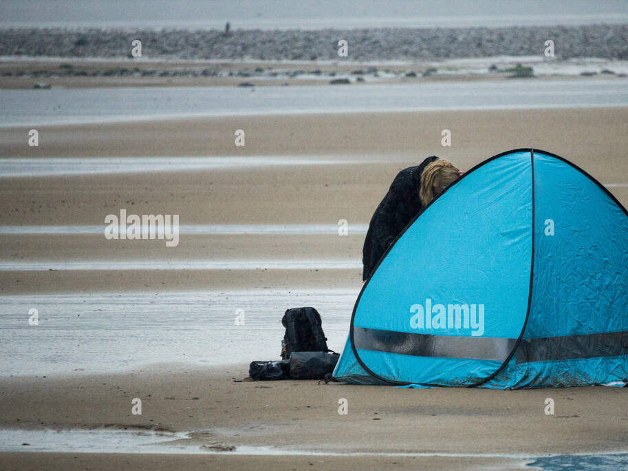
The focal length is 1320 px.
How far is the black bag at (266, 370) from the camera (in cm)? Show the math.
Edges: (248, 371), (289, 369)
Physical size ≈ 38.3 cm
Size in pixels = √((289 - 248)² + (371 - 369)²) = 41 px
Distance from the camera = focal length × physical size / size in pixels = 1320 × 38.3 / 41 = 1233.1 cm
